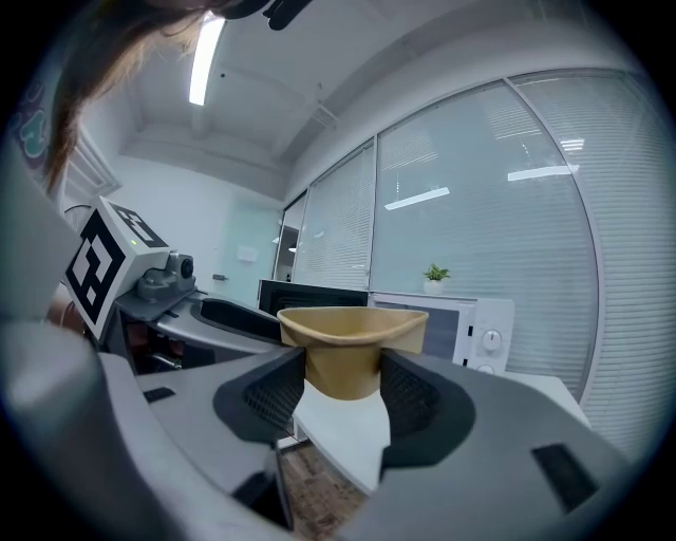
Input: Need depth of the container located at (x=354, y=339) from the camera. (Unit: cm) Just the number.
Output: 10.1
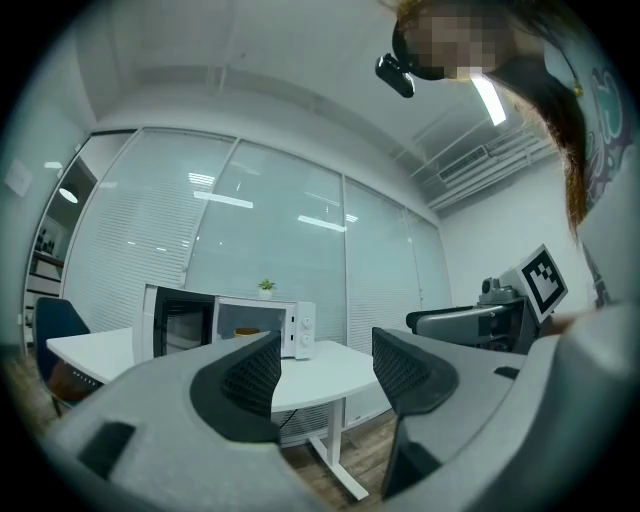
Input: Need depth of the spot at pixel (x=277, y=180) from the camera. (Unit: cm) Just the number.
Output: 112.1
